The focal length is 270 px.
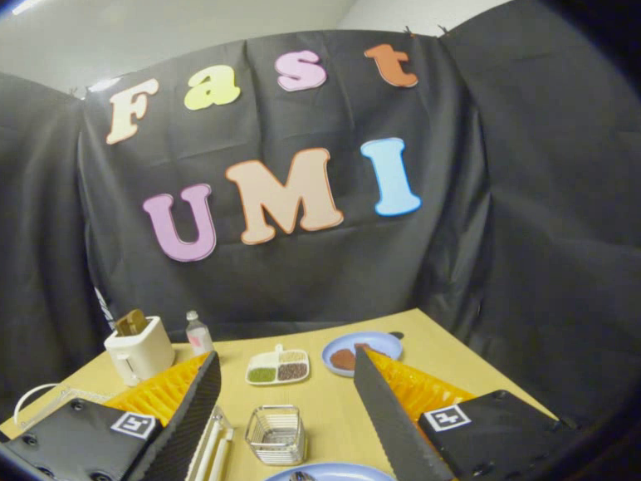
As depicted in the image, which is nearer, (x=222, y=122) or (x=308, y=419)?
(x=308, y=419)

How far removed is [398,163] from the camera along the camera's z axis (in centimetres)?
95.3

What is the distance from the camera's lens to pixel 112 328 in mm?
944

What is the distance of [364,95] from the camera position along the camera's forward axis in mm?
937

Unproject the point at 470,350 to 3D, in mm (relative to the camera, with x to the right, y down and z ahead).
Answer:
(368, 292, 528)

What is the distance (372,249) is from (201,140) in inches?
31.34

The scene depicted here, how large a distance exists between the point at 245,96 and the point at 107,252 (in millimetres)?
952

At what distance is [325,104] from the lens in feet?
3.056

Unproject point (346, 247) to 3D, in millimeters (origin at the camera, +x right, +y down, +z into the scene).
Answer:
(93, 30, 963)

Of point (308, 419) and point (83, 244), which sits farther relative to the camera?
point (83, 244)

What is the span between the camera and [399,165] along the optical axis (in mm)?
953

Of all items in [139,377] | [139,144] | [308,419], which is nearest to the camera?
[308,419]

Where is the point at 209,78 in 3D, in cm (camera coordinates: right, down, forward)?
(-43.9, -80.0, 89.0)

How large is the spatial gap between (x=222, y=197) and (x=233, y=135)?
0.904ft

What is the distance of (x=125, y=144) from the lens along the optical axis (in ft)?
2.901

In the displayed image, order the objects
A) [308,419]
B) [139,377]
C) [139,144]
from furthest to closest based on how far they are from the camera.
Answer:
[139,144] → [139,377] → [308,419]

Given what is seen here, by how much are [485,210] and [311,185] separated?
70.0cm

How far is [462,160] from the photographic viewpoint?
0.947 metres

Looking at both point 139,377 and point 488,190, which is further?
point 488,190

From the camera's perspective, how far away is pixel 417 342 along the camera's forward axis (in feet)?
2.064

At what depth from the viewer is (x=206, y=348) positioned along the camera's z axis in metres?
0.631

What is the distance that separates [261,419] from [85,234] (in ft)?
3.912

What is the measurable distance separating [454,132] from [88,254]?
1672mm
